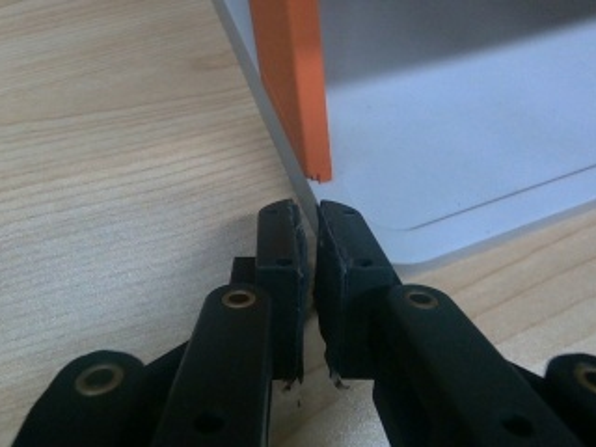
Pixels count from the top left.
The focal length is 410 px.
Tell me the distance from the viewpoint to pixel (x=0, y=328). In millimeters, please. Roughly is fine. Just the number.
96
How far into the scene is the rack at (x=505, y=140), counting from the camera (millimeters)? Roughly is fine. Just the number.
131
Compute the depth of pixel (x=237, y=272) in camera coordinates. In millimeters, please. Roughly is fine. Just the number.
84
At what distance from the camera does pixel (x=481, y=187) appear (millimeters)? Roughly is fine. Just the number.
123
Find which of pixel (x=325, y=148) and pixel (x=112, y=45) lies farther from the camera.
pixel (x=112, y=45)
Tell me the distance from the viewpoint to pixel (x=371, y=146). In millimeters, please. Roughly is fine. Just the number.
126
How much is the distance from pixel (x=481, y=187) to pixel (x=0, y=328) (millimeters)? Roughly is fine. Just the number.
137
